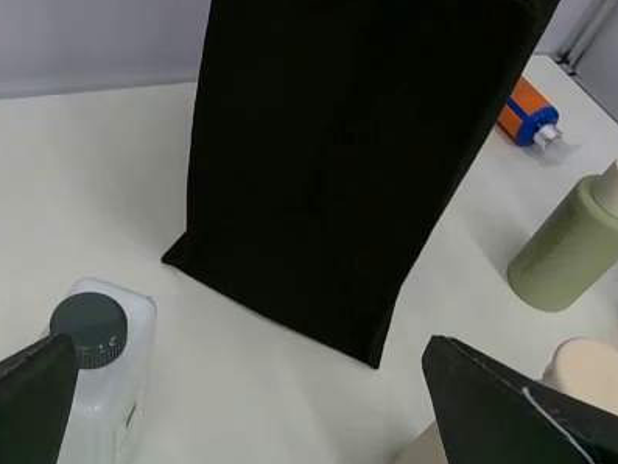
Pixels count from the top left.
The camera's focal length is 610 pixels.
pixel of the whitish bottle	column 105, row 400
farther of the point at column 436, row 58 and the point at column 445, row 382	point at column 436, row 58
